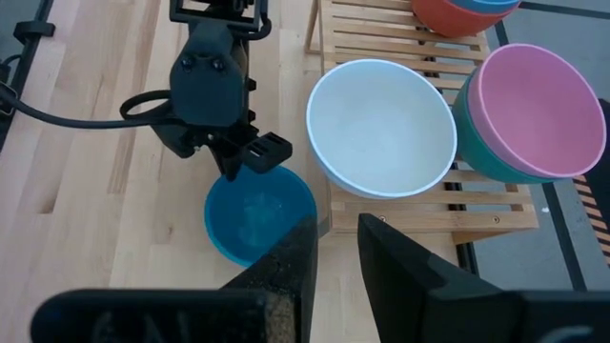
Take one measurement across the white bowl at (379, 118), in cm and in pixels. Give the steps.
Physical size ≈ 14.4 cm
Edge pixels: (369, 59), (393, 197)
Size in pixels = sqrt((393 - 369)^2 + (197 - 59)^2) = 140 px
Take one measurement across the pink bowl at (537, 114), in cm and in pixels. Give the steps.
Physical size ≈ 14.5 cm
Edge pixels: (485, 60), (591, 167)
Size in pixels = sqrt((591 - 485)^2 + (167 - 60)^2) = 151 px
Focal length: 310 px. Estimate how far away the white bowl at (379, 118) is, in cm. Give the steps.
Depth = focal length * physical size / size in pixels = 310 * 14.4 / 140 = 31.9 cm
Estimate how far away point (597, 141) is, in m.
0.308
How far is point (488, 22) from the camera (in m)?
0.383
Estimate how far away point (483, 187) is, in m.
0.371
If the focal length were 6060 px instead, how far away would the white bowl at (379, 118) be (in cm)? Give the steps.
Depth = focal length * physical size / size in pixels = 6060 * 14.4 / 140 = 623.3 cm
